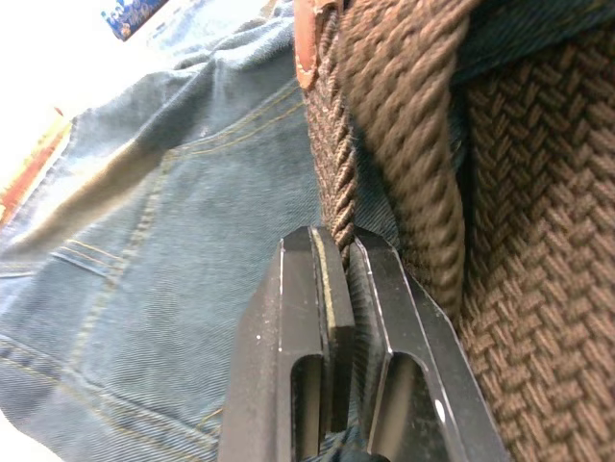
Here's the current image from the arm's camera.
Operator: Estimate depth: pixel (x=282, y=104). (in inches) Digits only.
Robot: 7.8
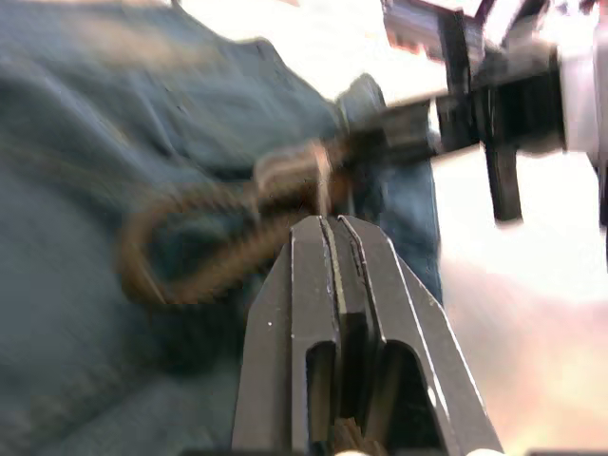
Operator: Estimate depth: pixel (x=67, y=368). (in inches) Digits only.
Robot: 5.2
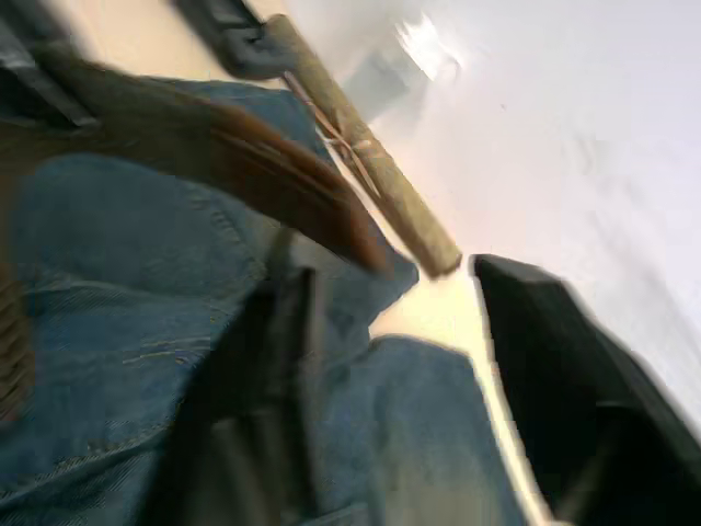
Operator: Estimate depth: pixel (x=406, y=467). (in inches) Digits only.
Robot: 12.0
